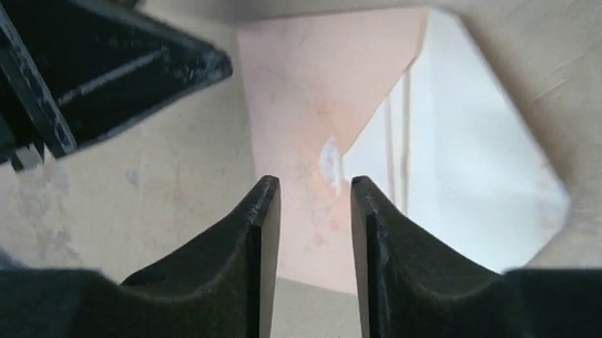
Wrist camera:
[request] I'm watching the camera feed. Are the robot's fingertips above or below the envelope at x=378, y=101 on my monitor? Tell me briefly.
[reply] In the camera image, the robot's fingertips are below the envelope at x=378, y=101.
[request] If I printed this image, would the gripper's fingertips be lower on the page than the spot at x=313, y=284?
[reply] No.
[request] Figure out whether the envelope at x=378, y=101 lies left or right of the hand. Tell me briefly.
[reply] Hmm, right.
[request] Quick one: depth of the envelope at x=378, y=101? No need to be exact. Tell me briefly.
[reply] 240 mm or so.
